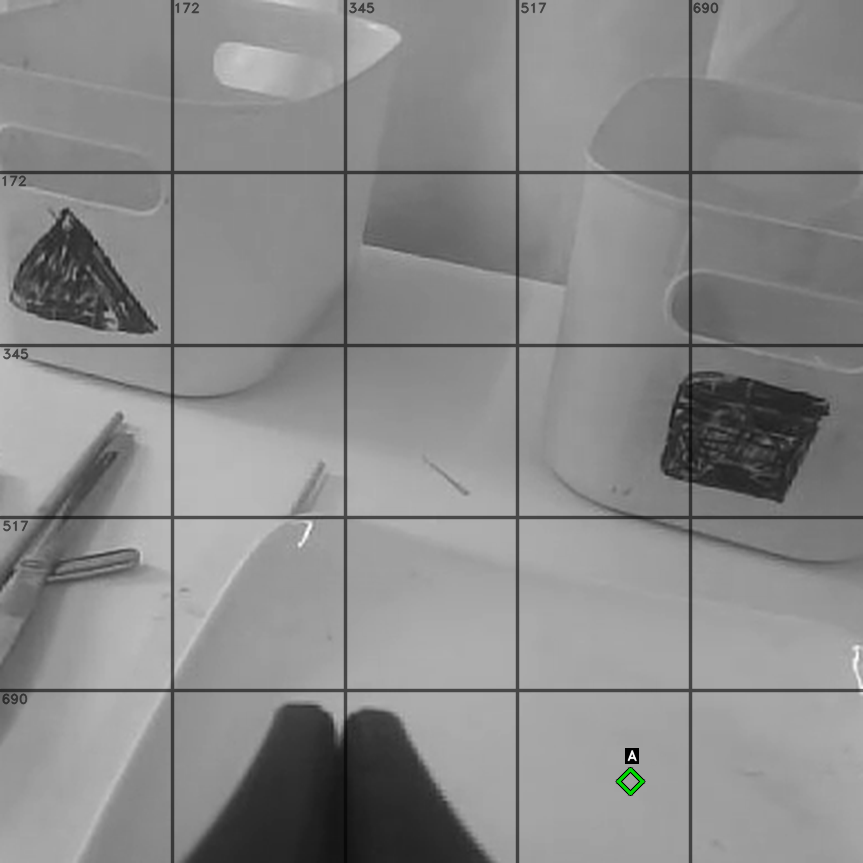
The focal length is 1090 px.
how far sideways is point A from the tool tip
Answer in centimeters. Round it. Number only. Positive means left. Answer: -10
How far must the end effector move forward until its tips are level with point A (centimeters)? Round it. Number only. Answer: 20
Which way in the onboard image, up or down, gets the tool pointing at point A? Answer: down
